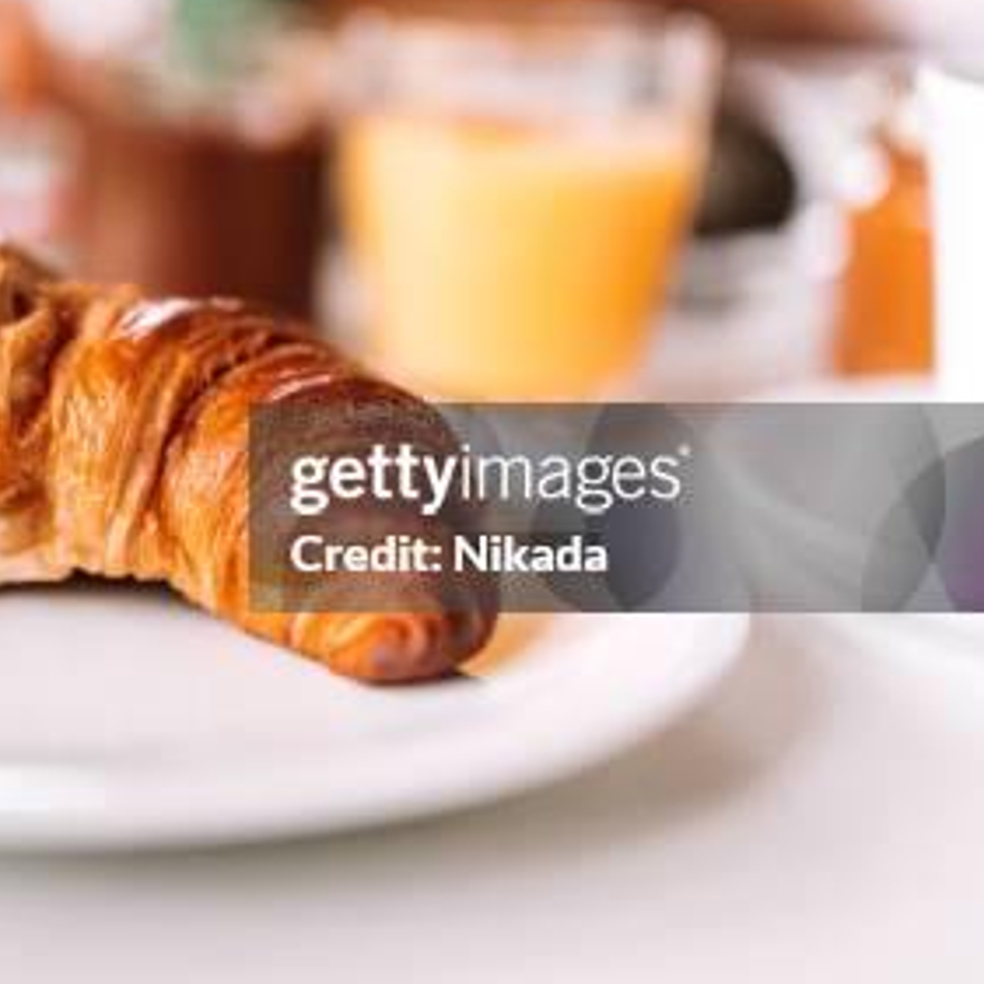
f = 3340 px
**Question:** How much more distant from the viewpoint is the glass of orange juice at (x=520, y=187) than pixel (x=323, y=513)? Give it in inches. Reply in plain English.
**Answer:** Close to 10.0 inches.

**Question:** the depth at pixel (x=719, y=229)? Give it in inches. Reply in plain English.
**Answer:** I'd say 31.6 inches.

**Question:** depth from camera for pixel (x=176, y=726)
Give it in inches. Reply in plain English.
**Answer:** About 17.2 inches from the camera.

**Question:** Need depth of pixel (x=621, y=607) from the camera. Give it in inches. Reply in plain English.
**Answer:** Close to 18.3 inches.

